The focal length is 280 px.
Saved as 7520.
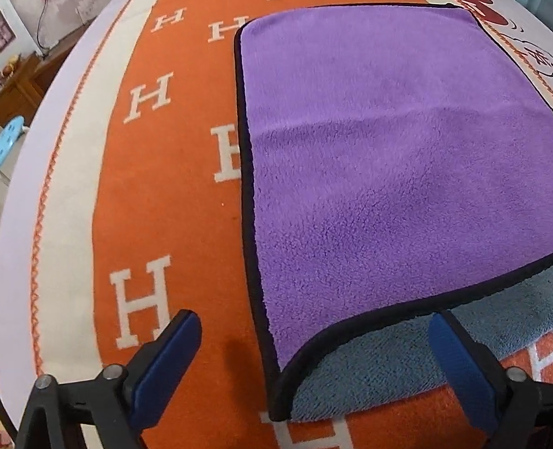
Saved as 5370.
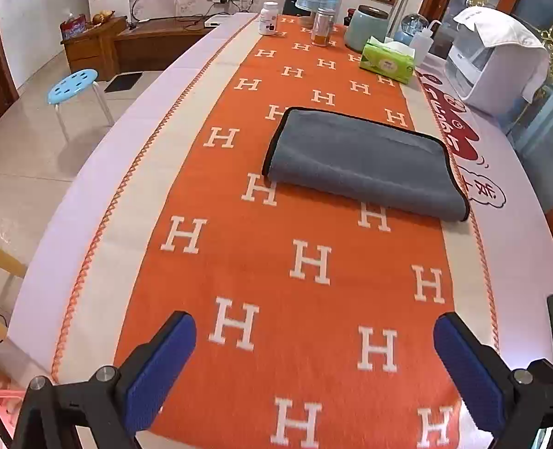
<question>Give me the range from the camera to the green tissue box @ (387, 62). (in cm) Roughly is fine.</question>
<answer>57</answer>
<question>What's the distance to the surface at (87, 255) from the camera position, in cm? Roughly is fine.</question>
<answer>29</answer>
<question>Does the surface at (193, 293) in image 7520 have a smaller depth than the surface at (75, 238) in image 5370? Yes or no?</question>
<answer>yes</answer>
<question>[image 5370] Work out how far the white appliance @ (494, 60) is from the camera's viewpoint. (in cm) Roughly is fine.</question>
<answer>46</answer>
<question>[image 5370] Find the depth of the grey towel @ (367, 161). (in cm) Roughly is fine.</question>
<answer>39</answer>
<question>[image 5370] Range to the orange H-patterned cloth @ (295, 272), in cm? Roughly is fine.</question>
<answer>30</answer>
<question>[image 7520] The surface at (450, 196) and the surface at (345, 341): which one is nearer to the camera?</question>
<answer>surface at (345, 341)</answer>
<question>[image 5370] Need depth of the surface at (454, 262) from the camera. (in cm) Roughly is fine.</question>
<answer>32</answer>
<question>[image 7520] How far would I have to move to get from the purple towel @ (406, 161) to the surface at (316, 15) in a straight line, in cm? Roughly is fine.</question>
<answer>19</answer>
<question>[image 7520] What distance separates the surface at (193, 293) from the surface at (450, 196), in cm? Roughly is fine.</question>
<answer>15</answer>
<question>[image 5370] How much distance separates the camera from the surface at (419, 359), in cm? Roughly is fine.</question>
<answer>25</answer>
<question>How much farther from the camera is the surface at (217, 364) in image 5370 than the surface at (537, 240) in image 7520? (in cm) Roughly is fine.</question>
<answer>12</answer>
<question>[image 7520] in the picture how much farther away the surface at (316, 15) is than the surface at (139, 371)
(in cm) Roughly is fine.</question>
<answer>15</answer>
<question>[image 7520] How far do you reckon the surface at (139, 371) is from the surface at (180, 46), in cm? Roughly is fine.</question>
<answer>29</answer>
